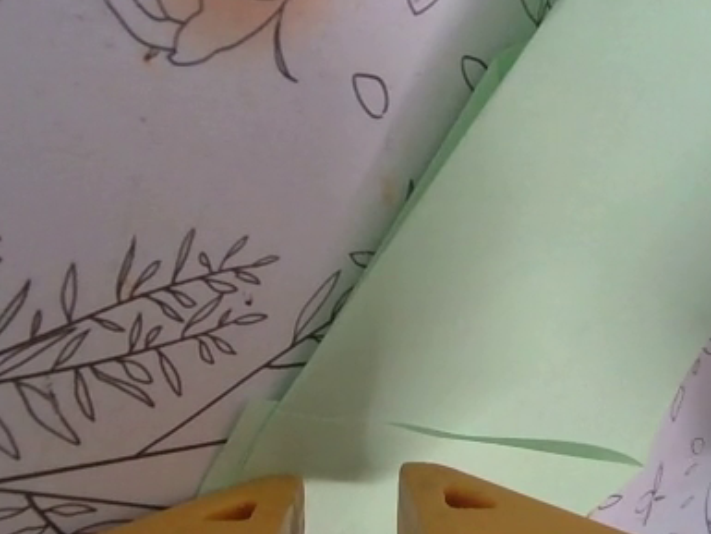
- the spot at pixel (418, 433) camera range: 11 cm
- the spot at pixel (372, 383)-the spot at pixel (80, 488) closer to camera: the spot at pixel (80, 488)
- the spot at pixel (582, 353) camera range: 13 cm
